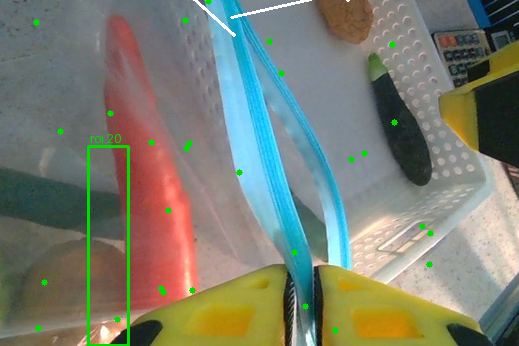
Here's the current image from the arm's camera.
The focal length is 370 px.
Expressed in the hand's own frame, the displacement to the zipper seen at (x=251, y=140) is 0.5 in to the left, 1.3 in up and 0.6 in forward.
